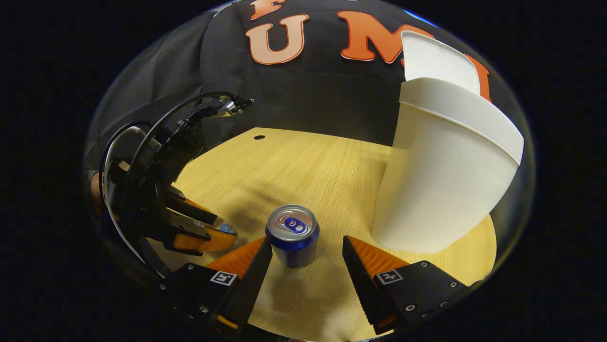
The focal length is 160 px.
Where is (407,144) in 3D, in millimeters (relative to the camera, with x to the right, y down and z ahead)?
(132, -44, 158)

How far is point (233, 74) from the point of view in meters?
0.515

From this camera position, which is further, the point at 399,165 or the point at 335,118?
the point at 335,118

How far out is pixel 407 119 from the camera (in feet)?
0.532

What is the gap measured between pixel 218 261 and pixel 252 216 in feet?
0.714

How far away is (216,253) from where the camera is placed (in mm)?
205

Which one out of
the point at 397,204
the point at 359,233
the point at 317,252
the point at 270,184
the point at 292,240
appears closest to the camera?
the point at 292,240

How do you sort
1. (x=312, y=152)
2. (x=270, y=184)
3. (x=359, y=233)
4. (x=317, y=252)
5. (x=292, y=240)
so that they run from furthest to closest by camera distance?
(x=312, y=152) > (x=270, y=184) > (x=359, y=233) > (x=317, y=252) > (x=292, y=240)

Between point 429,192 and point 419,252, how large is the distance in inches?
7.09

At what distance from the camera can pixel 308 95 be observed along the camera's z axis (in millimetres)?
535

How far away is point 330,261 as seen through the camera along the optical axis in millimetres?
214

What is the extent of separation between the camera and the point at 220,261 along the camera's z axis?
0.087 meters

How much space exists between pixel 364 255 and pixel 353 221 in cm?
19.4

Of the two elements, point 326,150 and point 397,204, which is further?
point 326,150

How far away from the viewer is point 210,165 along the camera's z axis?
46.3 centimetres

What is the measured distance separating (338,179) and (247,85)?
0.657 m

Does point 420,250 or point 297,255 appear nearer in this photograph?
point 297,255

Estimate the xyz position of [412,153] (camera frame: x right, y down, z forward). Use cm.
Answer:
(12.6, -2.9, 14.3)

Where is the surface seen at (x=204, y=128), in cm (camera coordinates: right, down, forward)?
(-50.3, -26.8, 60.4)

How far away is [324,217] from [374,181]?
19.1 cm

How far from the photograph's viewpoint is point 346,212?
1.003 ft

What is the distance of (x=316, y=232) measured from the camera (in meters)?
0.155

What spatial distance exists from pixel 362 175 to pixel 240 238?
35.5 cm
